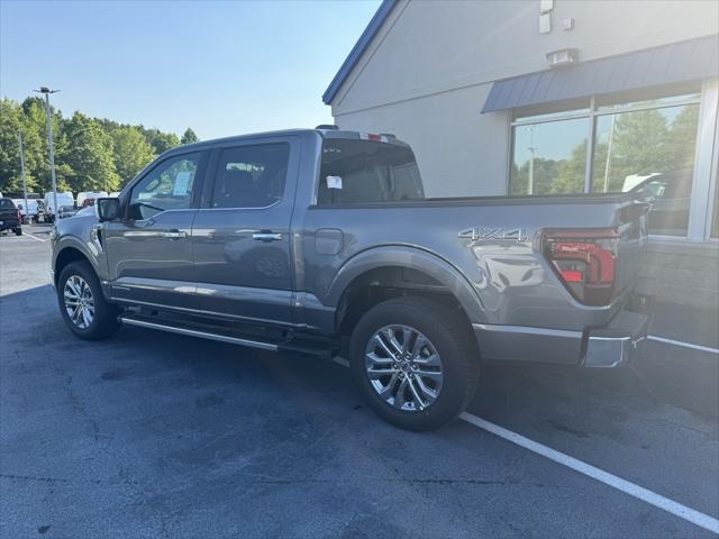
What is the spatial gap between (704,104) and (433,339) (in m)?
5.85

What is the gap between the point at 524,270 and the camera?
2865 mm

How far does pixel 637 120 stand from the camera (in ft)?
24.3

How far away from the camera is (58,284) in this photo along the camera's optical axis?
5.70 m

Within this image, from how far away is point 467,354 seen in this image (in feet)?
10.5

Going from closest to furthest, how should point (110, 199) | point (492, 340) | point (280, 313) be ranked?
1. point (492, 340)
2. point (280, 313)
3. point (110, 199)

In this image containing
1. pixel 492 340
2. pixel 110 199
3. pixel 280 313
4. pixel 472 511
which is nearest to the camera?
pixel 472 511

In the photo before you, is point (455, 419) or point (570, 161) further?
point (570, 161)

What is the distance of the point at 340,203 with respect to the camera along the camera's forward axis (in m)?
3.74

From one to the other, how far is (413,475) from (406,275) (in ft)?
4.26

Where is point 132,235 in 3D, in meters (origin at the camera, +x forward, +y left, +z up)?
(4.86, 2.19, 0.33)

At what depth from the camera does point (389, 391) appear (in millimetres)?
3494

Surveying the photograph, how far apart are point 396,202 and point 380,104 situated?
8.26 meters

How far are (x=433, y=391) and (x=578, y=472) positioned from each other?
95 centimetres

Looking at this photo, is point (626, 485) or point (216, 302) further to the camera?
point (216, 302)

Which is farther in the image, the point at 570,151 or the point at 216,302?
the point at 570,151

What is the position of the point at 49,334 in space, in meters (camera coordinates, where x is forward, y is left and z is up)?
(5.87, 3.60, -0.75)

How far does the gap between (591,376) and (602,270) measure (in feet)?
6.75

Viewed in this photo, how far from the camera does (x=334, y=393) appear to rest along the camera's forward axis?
4078mm

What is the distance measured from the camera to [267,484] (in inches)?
111

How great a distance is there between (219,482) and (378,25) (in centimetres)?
1014

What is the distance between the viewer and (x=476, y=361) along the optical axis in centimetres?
326

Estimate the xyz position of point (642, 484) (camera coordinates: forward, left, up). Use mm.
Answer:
(2799, -1567, -1193)
